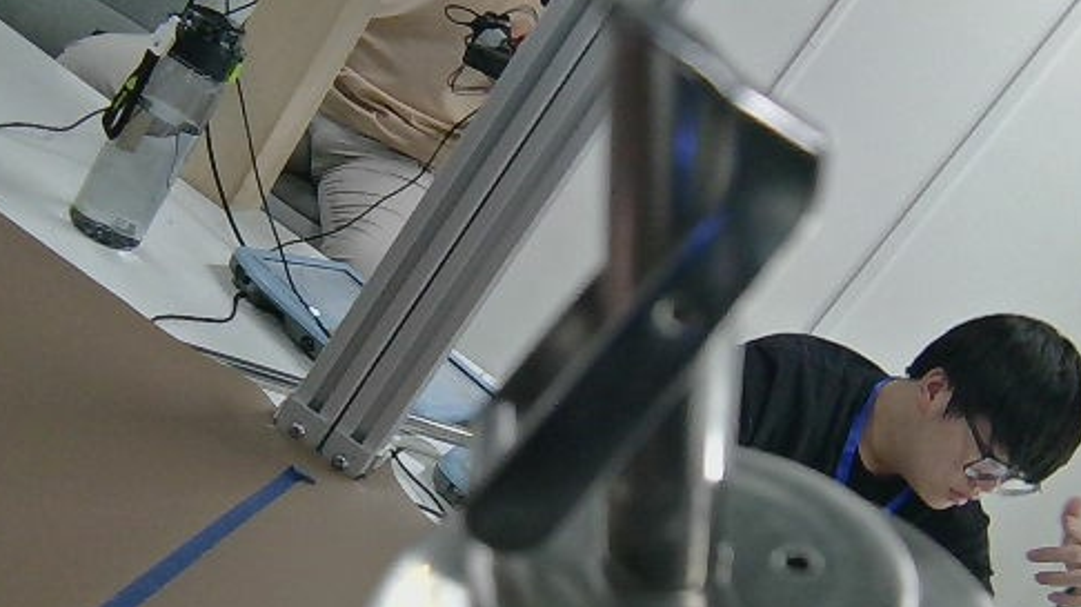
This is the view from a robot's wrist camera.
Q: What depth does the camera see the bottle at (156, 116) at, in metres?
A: about 0.935 m
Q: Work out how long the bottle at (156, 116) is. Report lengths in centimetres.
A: about 24.1 cm
